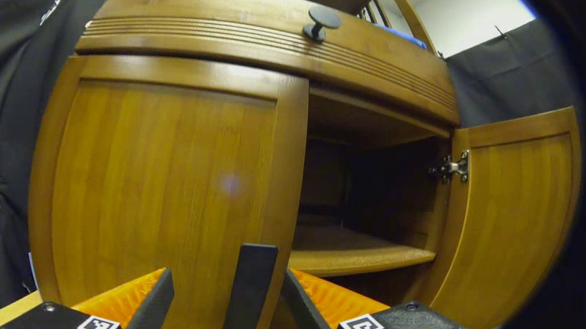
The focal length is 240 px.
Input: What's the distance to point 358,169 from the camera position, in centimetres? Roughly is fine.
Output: 60
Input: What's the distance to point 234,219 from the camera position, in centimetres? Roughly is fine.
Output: 20
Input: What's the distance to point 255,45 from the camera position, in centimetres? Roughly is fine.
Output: 21
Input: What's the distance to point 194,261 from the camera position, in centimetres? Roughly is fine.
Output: 18
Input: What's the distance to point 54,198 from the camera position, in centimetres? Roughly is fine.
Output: 13
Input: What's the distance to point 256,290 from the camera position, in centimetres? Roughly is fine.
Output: 17
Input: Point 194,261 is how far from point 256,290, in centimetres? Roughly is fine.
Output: 6
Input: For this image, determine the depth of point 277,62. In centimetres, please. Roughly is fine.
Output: 22
